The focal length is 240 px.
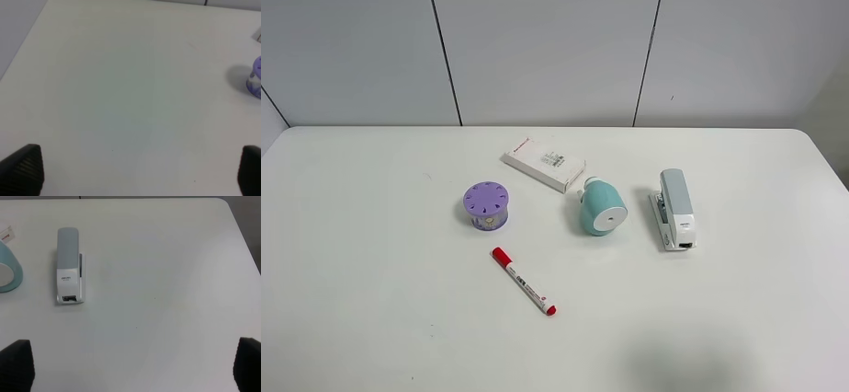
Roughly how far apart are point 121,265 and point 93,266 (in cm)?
5.9

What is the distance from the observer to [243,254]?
531 millimetres

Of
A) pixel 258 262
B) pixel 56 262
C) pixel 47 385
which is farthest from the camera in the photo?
pixel 258 262

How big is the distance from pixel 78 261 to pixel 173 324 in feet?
0.66

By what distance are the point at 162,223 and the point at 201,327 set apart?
0.29 metres

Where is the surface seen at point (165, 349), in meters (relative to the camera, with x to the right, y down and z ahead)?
(0.059, 0.087, 0.402)

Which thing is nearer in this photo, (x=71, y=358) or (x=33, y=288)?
(x=71, y=358)

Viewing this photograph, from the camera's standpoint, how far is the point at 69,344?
0.41m

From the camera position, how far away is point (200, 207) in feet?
2.07

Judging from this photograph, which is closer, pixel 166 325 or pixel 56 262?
pixel 166 325

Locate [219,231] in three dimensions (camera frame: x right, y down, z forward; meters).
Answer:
(0.209, -0.148, 0.575)

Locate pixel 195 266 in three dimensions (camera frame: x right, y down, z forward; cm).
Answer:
(13.7, -6.0, 51.1)

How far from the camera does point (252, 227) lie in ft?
3.04

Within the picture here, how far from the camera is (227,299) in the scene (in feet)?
1.51

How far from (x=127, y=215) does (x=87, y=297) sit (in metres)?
0.26

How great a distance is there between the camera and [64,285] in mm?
416

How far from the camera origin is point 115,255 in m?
0.53

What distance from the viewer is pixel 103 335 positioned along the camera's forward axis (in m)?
0.42

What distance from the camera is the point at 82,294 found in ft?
1.43

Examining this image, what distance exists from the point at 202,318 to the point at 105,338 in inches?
6.83

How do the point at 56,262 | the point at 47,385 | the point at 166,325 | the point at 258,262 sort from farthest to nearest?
the point at 258,262
the point at 56,262
the point at 166,325
the point at 47,385

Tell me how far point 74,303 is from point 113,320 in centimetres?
8.3
